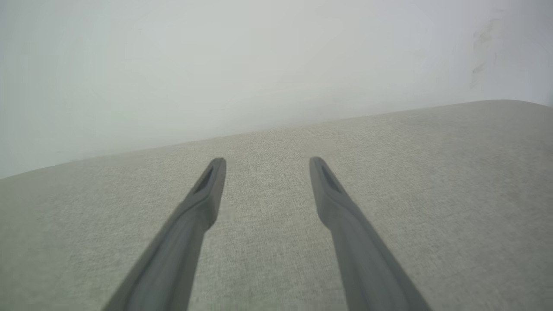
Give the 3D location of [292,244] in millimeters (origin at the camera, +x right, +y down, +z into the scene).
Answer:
(13, 77, 167)

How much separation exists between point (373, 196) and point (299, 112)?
37.4 centimetres

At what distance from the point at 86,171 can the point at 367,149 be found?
39.6cm

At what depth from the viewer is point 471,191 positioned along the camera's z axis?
20.0cm

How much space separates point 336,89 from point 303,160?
337 mm

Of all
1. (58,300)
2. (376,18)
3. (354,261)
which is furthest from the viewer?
(376,18)

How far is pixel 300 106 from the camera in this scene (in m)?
0.54

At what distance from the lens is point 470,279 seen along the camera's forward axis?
13.6 cm

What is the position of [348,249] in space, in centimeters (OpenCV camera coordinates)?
(2.2, 3.1, 6.3)

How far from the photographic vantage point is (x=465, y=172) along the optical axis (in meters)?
0.22

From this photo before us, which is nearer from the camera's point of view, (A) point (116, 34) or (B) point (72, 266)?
(B) point (72, 266)

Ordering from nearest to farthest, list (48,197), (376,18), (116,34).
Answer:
(48,197)
(116,34)
(376,18)

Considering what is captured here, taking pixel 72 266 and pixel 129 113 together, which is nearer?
pixel 72 266

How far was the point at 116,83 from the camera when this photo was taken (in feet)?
1.45

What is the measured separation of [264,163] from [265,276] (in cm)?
14.1

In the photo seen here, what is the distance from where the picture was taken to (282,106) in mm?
533

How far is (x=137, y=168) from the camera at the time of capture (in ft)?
0.94

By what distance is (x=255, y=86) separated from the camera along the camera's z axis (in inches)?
19.54

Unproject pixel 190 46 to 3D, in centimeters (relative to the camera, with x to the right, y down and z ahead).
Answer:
(-18.0, -21.4, 43.4)

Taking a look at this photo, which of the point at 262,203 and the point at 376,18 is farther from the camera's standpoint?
the point at 376,18

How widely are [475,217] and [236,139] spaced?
298 mm

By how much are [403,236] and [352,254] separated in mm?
137

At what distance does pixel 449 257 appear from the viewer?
14.9cm
